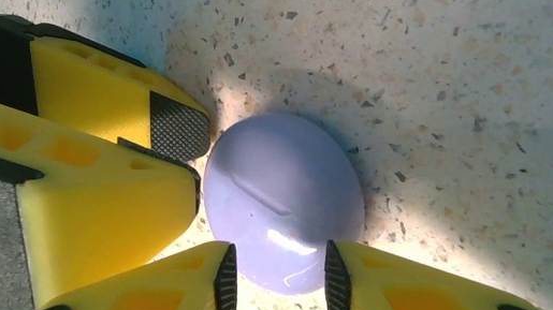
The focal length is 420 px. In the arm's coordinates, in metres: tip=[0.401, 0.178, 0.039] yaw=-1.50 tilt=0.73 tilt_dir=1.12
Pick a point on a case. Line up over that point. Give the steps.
Case: pixel (282, 198)
Spot straight below the gripper: (302, 246)
Error right in the image: about -0.006 m
Error up in the image: about 0.010 m
Image right, in the arm's axes = (cos(yaw), sin(yaw)) = (cos(-1.50), sin(-1.50)) = (0.071, -0.997)
Image up, in the arm's axes = (-sin(yaw), cos(yaw)) = (0.997, 0.071)
Move = error right * image right + error up * image up = -0.006 * (0.071, -0.997) + 0.010 * (0.997, 0.071) = (0.010, 0.007) m
Goal = tip + move = (0.401, 0.178) + (0.010, 0.007) = (0.411, 0.185) m
Distance to move = sqrt(0.010^2 + 0.007^2) = 0.012 m
Lined up before the move (within 0.02 m)? 0.012 < 0.02, so yes
